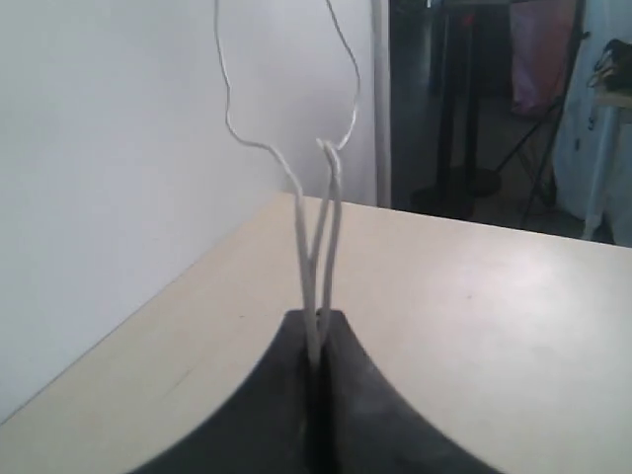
Along the viewing direction, how far away is the surface at [30, 180]?
[A] 515 mm [B] 1863 mm [C] 979 mm
=> A
is the surface at [122, 414] closer than 200 mm to the camera
[A] Yes [B] No
=> B
How far is the surface at [105, 181] located from the surface at [484, 425]?
[A] 503 mm [B] 262 mm
=> A
If you measured from the camera, how much farther would the surface at [501, 172] be than the surface at [484, 425]?
[A] 2312 mm [B] 1191 mm
=> A
i need the depth for the surface at [298, 343]
[A] 192 mm [B] 24 mm [C] 48 mm [D] 96 mm
=> D
